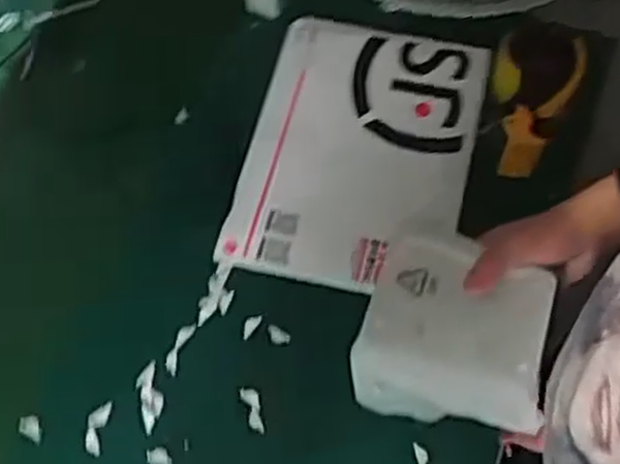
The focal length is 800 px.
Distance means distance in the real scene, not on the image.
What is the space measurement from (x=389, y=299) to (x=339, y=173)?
26.3 cm

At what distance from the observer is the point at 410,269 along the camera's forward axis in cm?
65.4

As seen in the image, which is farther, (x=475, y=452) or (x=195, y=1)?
(x=195, y=1)

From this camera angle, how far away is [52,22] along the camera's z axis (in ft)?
3.118

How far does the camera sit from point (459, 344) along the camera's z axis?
2.037ft

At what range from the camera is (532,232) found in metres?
0.654

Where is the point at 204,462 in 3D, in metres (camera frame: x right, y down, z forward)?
(-0.099, 0.215, 0.756)

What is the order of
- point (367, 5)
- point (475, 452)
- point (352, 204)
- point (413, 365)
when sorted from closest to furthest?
point (413, 365)
point (475, 452)
point (352, 204)
point (367, 5)

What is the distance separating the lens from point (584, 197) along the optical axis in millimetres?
645

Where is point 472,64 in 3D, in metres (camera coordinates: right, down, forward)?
(0.191, -0.196, 0.920)

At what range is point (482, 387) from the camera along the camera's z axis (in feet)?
1.988

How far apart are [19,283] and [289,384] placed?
0.292m

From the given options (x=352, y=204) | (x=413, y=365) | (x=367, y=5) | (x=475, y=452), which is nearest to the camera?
(x=413, y=365)

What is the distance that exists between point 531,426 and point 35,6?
0.759 metres

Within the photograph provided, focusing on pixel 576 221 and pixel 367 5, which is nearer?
pixel 576 221

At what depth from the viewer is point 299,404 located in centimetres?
78.3

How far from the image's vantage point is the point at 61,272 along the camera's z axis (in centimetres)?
82.4

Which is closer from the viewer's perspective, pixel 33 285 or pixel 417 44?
pixel 33 285

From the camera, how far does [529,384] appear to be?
598mm

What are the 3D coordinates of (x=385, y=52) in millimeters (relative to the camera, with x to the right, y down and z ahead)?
(89, -212, 926)

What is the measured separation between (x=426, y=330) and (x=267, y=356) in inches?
8.92

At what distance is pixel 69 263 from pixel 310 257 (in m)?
0.248

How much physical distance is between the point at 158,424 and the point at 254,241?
0.684 feet
